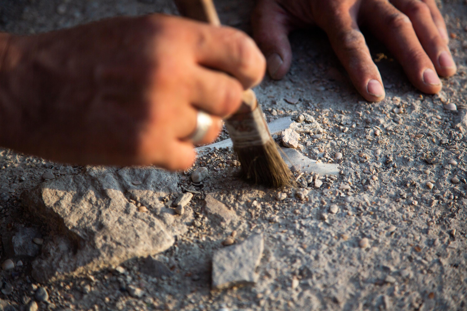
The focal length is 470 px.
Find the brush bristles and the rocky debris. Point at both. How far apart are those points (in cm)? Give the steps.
Brush bristles: at (265, 165), depth: about 39.5 cm
Rocky debris: at (103, 218), depth: about 37.9 cm
Gap across the image: about 13.8 cm
Depth gap = 39.5 - 37.9 = 1.6 cm
Total distance = sqrt(gap across the image^2 + depth gap^2) = sqrt(13.8^2 + 1.6^2) = 13.9 cm
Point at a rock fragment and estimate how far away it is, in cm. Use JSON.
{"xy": [237, 263], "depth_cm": 35.2}
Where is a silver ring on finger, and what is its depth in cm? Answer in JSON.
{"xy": [201, 127], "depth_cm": 31.9}
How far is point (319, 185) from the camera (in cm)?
41.1
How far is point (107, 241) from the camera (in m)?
0.365
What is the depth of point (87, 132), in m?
0.299
